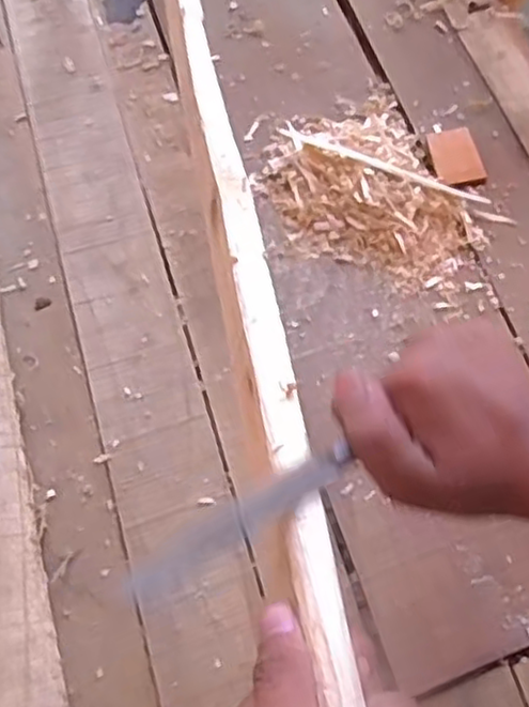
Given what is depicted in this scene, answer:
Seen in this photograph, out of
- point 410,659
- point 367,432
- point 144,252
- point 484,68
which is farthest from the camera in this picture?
point 484,68

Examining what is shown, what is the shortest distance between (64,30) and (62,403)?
0.432m

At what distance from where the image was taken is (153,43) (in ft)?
2.629

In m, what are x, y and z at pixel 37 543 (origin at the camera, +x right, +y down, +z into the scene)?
(-0.160, 0.136, 0.546)

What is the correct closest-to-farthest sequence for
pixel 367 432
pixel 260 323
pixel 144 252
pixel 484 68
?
pixel 367 432
pixel 260 323
pixel 144 252
pixel 484 68

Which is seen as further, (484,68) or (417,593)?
(484,68)

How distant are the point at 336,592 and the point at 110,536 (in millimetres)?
319

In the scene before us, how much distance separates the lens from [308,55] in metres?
0.779

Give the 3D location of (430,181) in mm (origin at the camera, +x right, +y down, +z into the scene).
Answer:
(152, -156, 668)

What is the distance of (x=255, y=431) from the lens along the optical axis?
0.584 meters

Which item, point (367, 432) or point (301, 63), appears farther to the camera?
point (301, 63)

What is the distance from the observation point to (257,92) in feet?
2.488

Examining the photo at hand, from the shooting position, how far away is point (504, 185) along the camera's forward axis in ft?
2.217

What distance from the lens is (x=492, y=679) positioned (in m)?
0.502

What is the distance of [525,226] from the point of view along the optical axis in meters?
0.657

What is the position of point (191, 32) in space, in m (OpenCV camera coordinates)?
(-0.052, -0.236, 0.564)

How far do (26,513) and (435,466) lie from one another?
34.9 cm

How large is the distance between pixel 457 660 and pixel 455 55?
0.590 metres

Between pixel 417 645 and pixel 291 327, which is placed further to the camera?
pixel 291 327

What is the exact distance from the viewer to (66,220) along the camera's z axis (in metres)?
0.703

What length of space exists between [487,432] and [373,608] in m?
0.257

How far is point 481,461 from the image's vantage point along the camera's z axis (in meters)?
0.312

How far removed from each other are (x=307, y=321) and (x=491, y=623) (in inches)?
10.99
